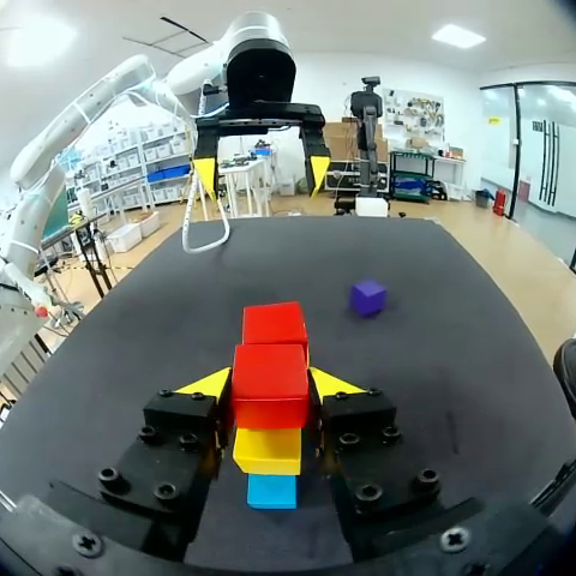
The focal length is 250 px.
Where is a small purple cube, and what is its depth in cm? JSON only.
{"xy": [369, 294], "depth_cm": 28.4}
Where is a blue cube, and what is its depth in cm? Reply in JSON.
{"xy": [269, 492], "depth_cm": 11.6}
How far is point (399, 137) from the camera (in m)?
3.469
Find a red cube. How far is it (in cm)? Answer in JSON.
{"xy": [269, 381], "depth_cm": 9.2}
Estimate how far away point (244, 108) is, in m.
0.225
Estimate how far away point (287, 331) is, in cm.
12.0
